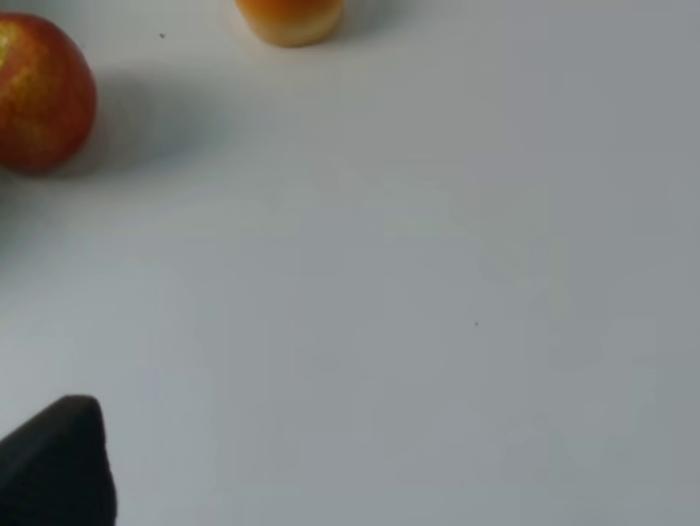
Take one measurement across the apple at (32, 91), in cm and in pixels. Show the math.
Physical span ≈ 8.2 cm
Edges: (32, 16), (32, 172)
Apparent span = 172 - 16 = 156 px
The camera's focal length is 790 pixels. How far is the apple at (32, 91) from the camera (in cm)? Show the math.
Depth = focal length · physical span / apparent span = 790 · 8.2 / 156 = 41.5 cm
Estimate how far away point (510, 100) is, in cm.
46.4
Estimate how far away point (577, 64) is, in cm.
47.6
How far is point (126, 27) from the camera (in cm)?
49.3
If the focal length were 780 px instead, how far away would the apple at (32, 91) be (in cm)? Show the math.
Depth = focal length · physical span / apparent span = 780 · 8.2 / 156 = 41.0 cm
